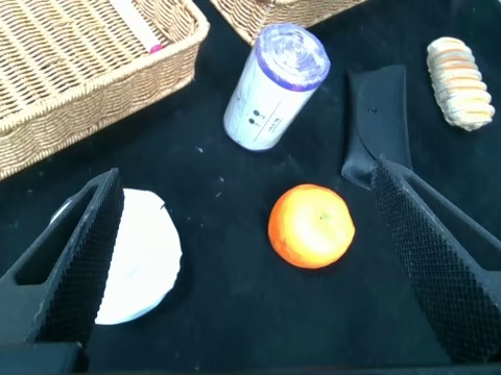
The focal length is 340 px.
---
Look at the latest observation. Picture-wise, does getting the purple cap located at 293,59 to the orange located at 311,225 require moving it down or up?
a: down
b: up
a
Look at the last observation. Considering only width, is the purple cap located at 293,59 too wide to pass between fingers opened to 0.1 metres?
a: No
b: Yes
a
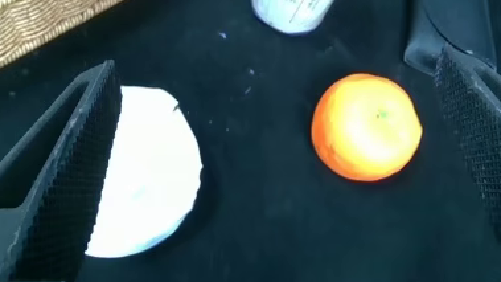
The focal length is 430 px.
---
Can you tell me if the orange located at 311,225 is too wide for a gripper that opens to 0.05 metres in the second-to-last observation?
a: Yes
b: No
a
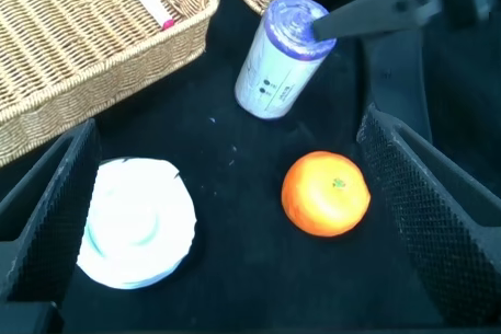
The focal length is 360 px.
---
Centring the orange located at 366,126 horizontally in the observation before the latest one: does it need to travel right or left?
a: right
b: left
b
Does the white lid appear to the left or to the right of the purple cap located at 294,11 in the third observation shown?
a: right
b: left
b
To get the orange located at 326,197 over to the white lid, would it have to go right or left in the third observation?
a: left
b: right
a
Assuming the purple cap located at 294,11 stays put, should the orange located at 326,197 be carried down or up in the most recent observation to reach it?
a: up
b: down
a
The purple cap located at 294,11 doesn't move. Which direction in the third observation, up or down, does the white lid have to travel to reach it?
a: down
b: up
b
